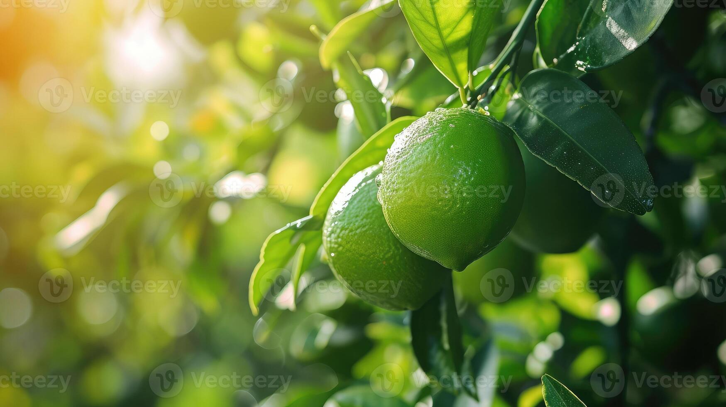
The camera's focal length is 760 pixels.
From the image, the width of the green lime fruit seen at <452, 185> is estimated at 2 inches.
As the crow flies, the green lime fruit seen at <452, 185> to the green leaf seen at <581, 139> is 2 inches.
